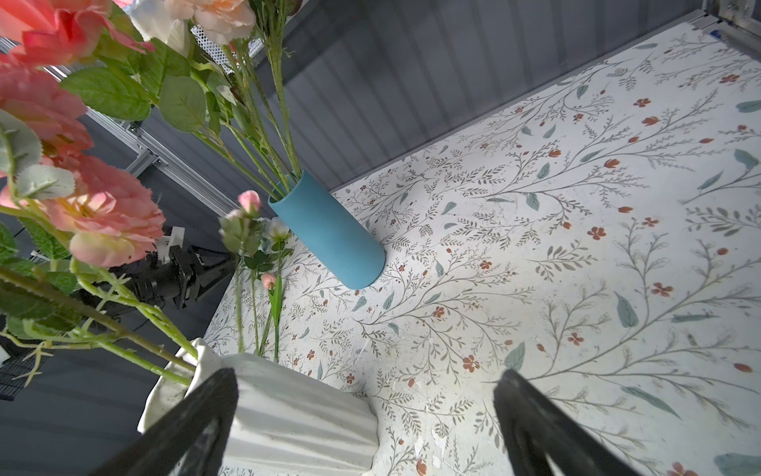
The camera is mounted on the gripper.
If the pink bloom near x=56, y=28 slid into the white vase near x=305, y=427, which way would the white vase near x=305, y=427 get knocked from the camera's view, right or left?
[A] left
[B] right
B
If the only one of the blue vase near x=347, y=250 and the white vase near x=305, y=427 left unmoved is the one nearest the lens, is the white vase near x=305, y=427 left unmoved?
[A] yes
[B] no
A
With depth measured from the camera, does `depth(the white vase near x=305, y=427) > depth(the blue vase near x=347, y=250)` hold?
[A] no
[B] yes
A
To keep the pink bloom near x=56, y=28 in view, which half of the photo should you cover, the left or right?
[A] left
[B] right
B
